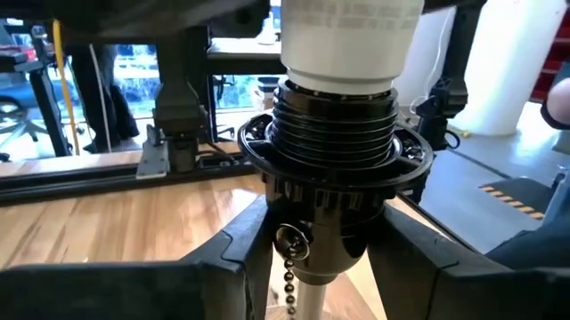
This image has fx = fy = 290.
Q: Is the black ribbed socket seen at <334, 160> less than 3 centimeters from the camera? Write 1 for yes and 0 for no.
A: 0
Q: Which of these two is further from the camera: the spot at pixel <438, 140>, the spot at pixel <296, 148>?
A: the spot at pixel <438, 140>
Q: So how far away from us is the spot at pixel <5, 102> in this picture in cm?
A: approx. 184.6 centimeters
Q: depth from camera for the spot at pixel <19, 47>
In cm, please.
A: approx. 163.2 centimeters
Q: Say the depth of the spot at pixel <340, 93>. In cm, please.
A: approx. 7.1 centimeters
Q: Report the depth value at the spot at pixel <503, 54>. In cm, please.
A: approx. 233.8 centimeters
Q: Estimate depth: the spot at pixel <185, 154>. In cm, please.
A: approx. 52.6 centimeters
